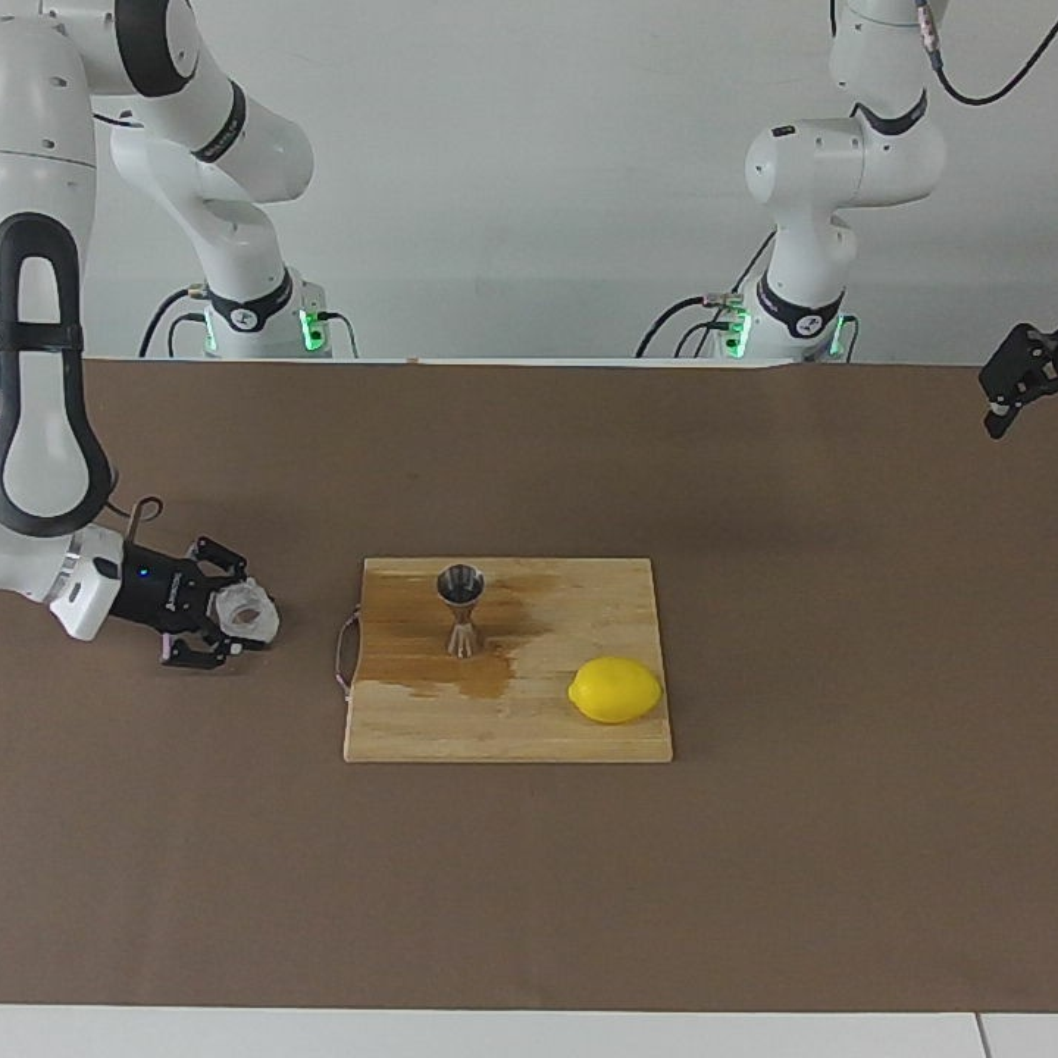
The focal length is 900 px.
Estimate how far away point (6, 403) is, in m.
0.72
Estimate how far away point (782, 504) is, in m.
1.11
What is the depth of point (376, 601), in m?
1.00
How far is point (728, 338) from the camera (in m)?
1.43
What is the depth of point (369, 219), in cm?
177.7
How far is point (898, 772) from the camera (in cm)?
90.7
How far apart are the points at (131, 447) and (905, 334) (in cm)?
168.2
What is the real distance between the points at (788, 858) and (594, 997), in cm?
22.5
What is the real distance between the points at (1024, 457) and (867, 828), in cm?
57.0
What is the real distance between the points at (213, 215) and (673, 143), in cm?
89.3
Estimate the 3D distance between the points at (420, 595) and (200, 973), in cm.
41.7
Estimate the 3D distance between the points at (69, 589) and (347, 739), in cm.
29.9
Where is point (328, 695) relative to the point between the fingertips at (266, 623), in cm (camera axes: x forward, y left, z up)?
-4.6, -7.8, -7.1
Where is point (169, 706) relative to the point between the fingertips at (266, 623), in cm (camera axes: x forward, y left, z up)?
-5.7, 8.6, -8.0
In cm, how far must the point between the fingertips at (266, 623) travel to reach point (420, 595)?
17.3
